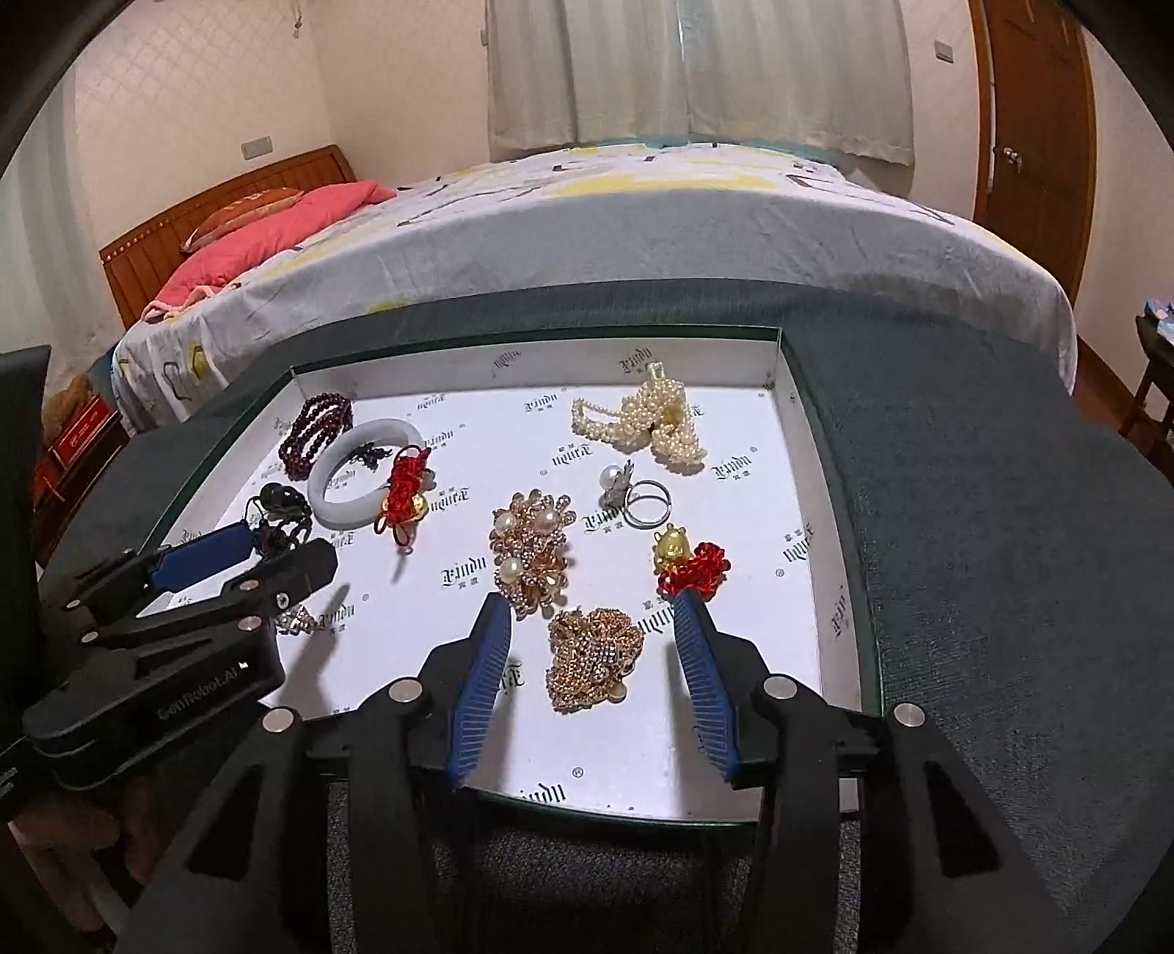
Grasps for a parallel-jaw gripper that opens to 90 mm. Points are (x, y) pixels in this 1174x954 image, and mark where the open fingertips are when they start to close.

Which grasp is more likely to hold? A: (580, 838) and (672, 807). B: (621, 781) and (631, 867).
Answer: B

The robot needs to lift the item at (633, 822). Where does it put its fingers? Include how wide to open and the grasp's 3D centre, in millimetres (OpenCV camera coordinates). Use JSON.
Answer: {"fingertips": [[606, 866], [621, 780]], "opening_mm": 25, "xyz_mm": [6, 85, 93]}

